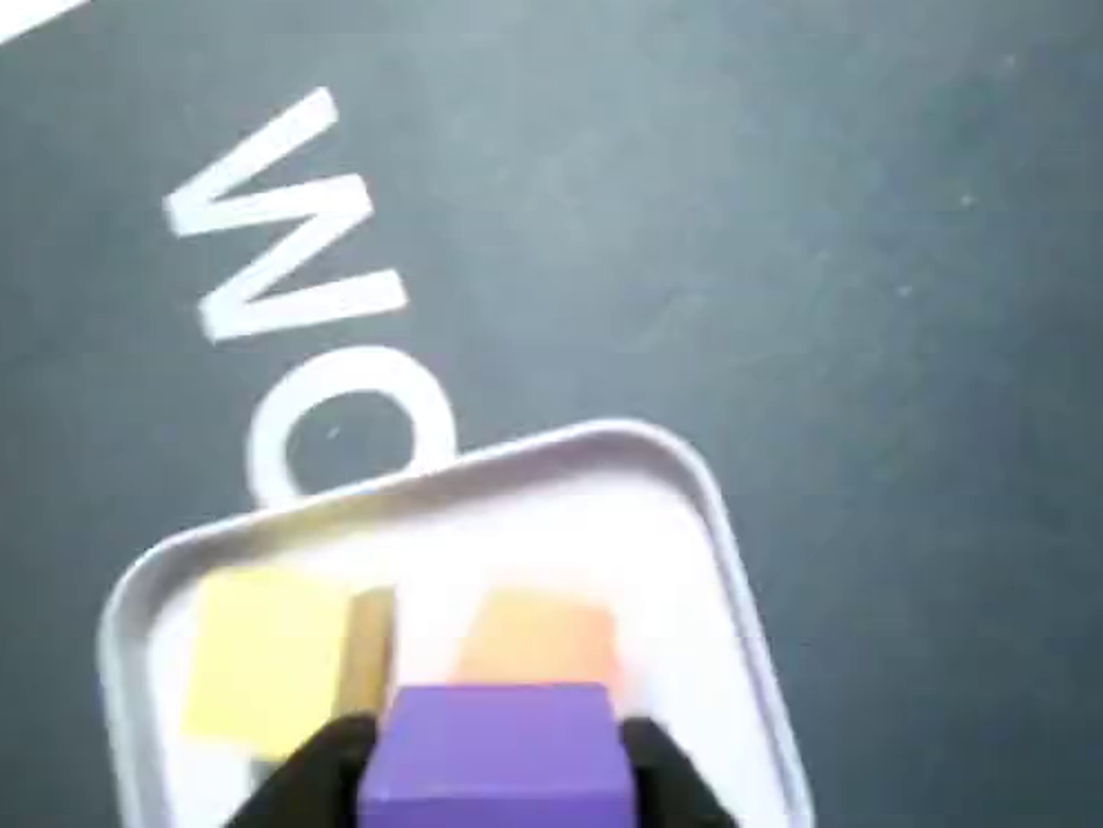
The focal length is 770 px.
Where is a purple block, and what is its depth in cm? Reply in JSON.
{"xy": [498, 813], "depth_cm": 8.7}
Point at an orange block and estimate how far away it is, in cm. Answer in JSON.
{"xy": [540, 633], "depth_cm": 13.6}
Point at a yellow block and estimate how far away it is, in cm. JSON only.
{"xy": [262, 658], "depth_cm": 12.8}
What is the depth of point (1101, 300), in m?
0.144
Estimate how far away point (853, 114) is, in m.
0.155
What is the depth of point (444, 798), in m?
0.087
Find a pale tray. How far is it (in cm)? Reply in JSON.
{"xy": [451, 473], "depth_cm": 14.7}
